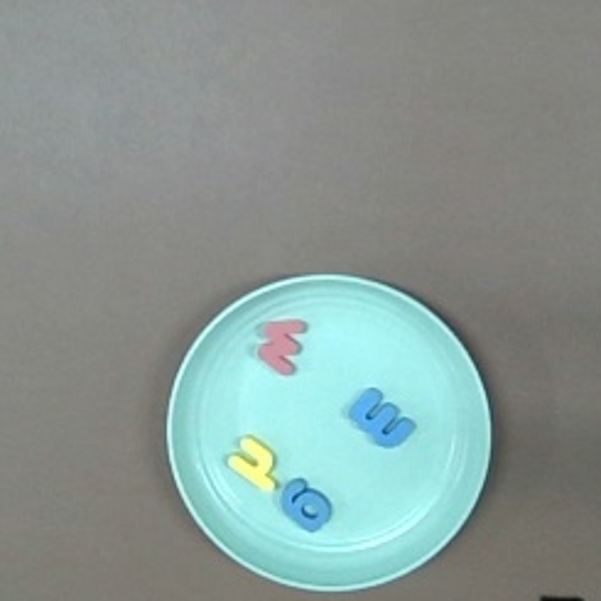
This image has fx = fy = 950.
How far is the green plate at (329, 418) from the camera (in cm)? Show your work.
True size ≈ 19.8 cm
Edge pixels: (168, 432), (489, 432)
Size in the image = 489 − 168 = 321 px
Depth = focal length × true size ÷ size in the image = 950 × 19.8 ÷ 321 = 58.6 cm
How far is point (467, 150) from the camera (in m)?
0.584
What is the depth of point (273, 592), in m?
0.622
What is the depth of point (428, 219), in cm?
58.9
